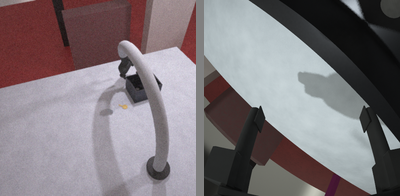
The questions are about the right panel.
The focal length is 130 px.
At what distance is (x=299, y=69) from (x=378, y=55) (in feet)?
0.34

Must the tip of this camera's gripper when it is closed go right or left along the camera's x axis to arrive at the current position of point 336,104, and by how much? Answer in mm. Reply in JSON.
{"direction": "right", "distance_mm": 36}

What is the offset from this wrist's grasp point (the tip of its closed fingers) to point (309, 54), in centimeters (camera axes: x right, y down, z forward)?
(0.0, -6.0, 3.4)

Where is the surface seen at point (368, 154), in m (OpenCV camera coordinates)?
(0.118, 0.101, 0.199)

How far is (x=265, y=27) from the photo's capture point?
0.14 m

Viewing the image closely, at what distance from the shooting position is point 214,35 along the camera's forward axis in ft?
0.64

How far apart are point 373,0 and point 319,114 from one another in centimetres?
16.0

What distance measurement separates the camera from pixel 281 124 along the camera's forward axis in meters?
0.26

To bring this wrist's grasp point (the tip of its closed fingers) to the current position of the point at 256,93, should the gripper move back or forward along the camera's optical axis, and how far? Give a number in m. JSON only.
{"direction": "forward", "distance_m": 0.130}

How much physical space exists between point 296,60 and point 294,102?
0.07m

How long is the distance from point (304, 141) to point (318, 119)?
8.8 cm

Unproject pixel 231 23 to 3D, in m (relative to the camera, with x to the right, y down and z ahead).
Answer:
(-0.110, -0.113, 0.159)

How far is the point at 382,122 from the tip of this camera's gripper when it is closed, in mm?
107

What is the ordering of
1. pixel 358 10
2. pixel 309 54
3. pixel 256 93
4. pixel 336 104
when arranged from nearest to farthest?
pixel 358 10
pixel 309 54
pixel 336 104
pixel 256 93

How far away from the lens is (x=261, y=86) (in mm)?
216

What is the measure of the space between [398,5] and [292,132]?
0.868ft

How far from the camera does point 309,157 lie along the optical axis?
7.906 feet

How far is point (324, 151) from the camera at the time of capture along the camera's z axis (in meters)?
0.26

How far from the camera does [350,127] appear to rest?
0.586 feet

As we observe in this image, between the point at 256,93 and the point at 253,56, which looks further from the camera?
the point at 256,93

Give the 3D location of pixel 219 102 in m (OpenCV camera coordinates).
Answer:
(-0.761, 0.046, 1.043)

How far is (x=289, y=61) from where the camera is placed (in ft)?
0.52

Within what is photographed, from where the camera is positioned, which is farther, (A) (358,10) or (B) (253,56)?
(B) (253,56)

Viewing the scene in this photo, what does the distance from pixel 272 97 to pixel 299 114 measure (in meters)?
0.05

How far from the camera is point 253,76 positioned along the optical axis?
209 millimetres

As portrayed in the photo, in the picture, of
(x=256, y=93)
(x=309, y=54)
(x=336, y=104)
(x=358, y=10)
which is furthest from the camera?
(x=256, y=93)

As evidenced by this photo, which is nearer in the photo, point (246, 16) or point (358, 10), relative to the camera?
point (358, 10)
